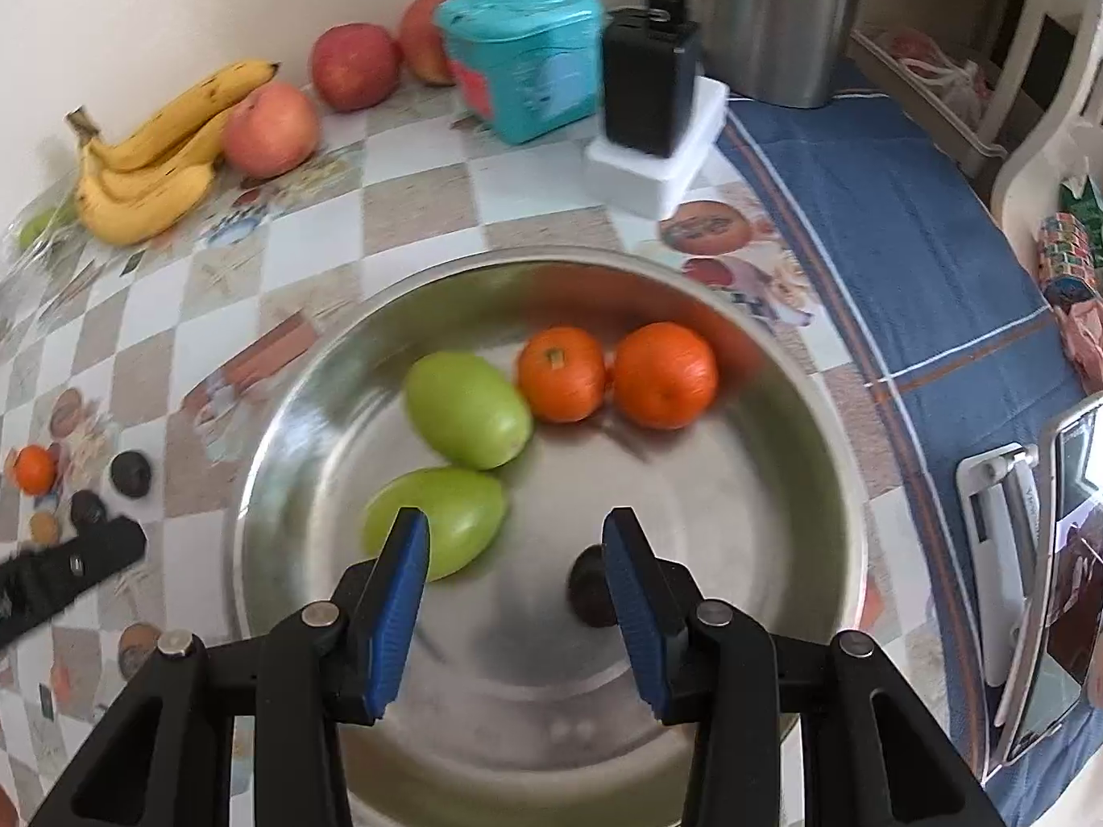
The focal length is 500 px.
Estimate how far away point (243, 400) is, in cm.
22.8
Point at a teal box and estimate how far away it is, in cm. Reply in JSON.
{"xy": [520, 42], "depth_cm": 20.9}
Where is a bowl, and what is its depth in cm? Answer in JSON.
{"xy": [516, 751], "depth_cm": 14.8}
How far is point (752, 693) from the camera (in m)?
0.06
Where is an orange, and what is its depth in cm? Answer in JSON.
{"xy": [561, 362], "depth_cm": 17.9}
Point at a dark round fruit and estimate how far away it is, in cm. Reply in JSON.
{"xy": [587, 584], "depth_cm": 15.4}
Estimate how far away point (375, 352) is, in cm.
20.2
